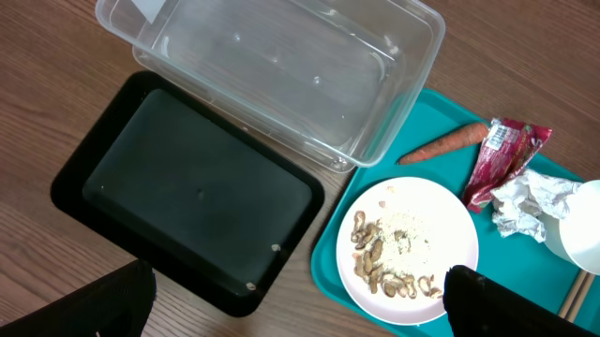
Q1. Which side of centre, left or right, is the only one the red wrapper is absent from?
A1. left

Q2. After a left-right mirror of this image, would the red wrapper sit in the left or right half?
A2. left

